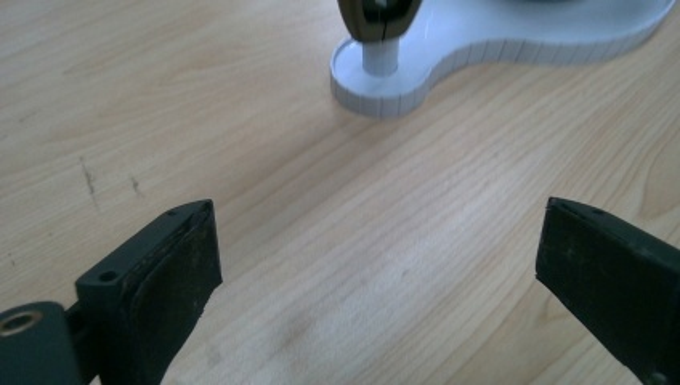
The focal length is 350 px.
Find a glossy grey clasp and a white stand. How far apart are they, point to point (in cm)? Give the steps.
Glossy grey clasp: at (379, 20), depth ≈ 14.7 cm
White stand: at (563, 32), depth ≈ 20.3 cm
Offset across the image ≈ 11.7 cm
Depth offset = 20.3 - 14.7 = 5.6 cm
Distance = √(offset across the image² + depth offset²) = √(11.7² + 5.6²) = 13.0 cm
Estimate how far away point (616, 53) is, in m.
0.21
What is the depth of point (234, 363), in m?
0.14
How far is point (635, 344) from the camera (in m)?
0.07
